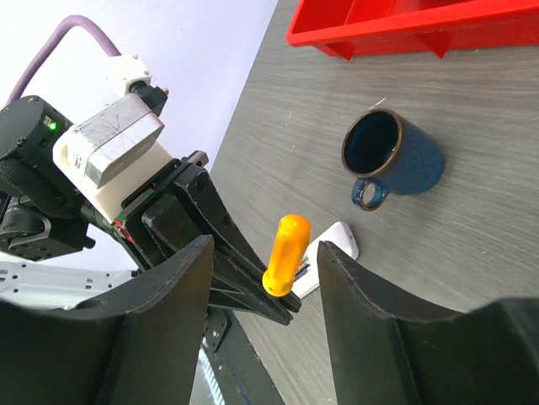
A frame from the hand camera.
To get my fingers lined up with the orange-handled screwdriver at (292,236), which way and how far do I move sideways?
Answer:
right by 1.3 cm
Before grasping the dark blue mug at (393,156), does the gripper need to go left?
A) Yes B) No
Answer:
B) No
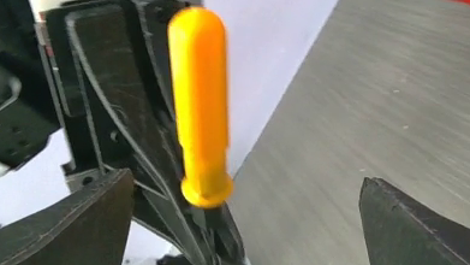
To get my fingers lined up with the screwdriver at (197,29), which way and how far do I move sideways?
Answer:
left by 1.4 cm
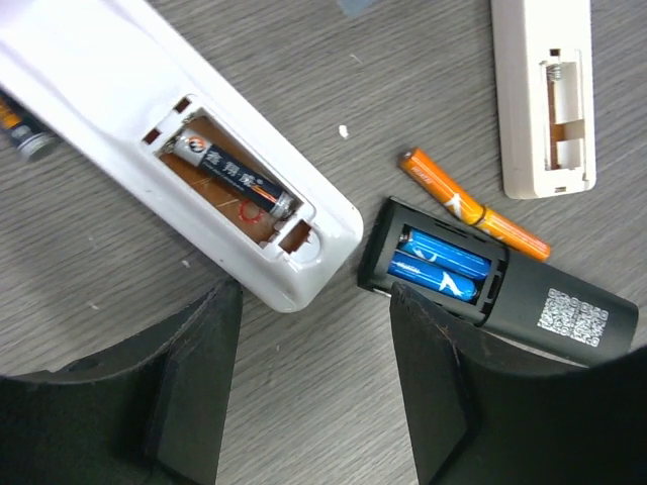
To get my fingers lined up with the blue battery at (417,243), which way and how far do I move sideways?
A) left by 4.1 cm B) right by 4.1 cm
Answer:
B) right by 4.1 cm
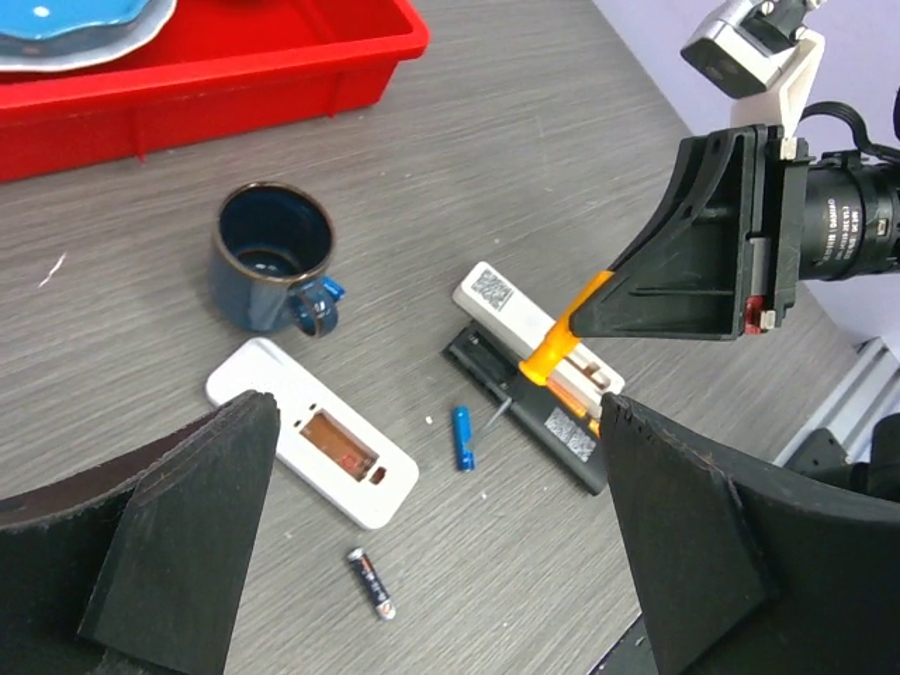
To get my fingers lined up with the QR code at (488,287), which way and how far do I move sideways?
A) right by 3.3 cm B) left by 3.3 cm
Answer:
A) right by 3.3 cm
